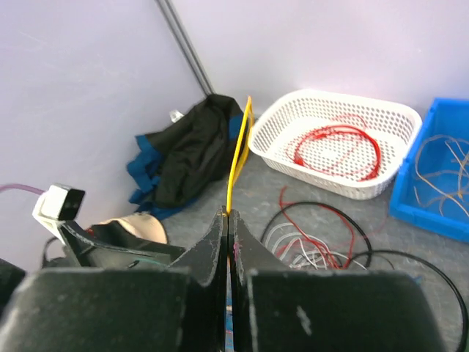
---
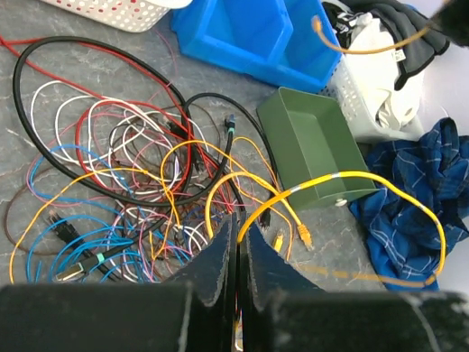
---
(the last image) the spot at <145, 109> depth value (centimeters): 45.8
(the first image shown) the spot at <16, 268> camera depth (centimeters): 31.7
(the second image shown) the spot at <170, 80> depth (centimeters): 51.0
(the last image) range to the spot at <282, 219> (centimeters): 53.4
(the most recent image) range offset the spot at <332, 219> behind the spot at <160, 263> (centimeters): 23.7
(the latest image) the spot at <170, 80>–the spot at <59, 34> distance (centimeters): 14.9
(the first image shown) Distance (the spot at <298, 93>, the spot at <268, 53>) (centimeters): 12.9
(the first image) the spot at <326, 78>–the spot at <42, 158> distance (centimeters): 69.4
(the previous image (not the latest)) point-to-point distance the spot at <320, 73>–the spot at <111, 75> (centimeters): 52.4
